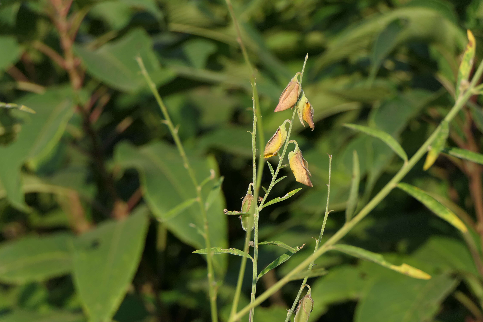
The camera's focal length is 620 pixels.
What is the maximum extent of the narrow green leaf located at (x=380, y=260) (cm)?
4.6 centimeters

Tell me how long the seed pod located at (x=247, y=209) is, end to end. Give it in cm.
2.4 centimeters

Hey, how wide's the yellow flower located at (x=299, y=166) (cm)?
0.9 centimeters

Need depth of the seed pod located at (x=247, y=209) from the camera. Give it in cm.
31.9 centimeters

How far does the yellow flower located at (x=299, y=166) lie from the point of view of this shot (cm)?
31.0 centimeters

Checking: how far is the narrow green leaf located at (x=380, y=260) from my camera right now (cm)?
27.0 centimeters

